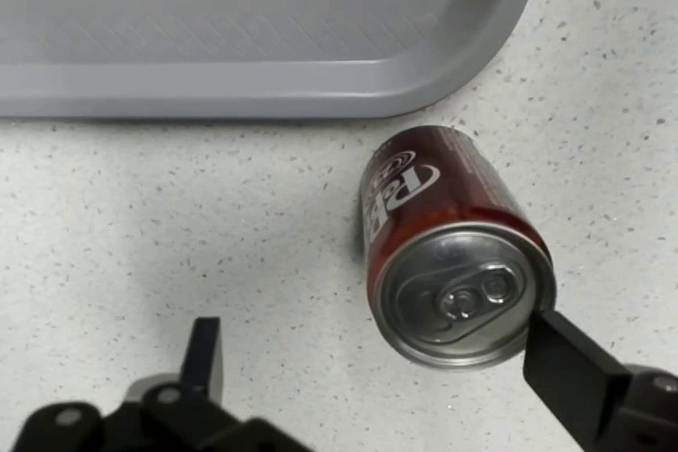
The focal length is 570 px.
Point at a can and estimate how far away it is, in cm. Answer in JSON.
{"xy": [460, 278], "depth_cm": 16.5}
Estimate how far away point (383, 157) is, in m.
0.23
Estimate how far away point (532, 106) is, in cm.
24.1
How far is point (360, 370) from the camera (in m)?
0.32
